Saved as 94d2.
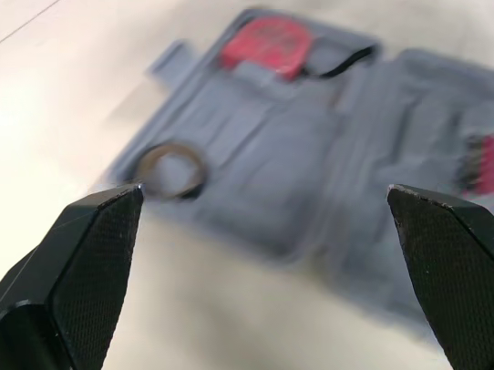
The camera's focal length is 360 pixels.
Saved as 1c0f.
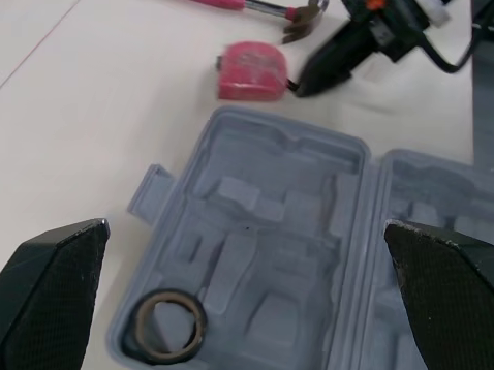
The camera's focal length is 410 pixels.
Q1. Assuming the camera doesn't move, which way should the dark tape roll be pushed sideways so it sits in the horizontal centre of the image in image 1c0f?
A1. right

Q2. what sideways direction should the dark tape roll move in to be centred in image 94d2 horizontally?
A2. right

